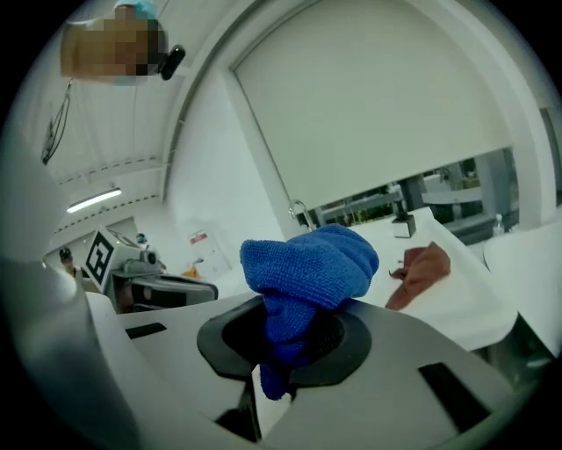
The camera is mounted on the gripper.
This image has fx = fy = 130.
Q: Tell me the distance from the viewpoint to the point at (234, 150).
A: Depth: 944 mm.
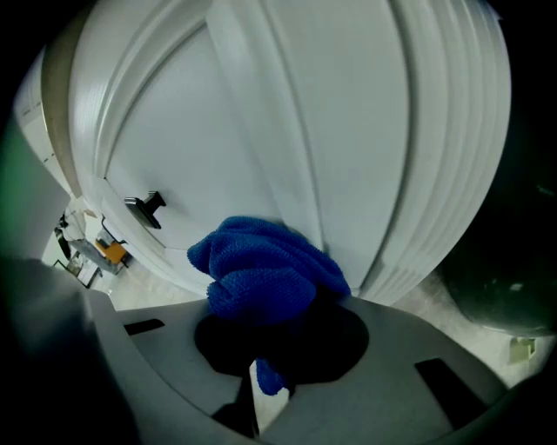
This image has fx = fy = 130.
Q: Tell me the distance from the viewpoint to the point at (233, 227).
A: Depth: 83 mm.
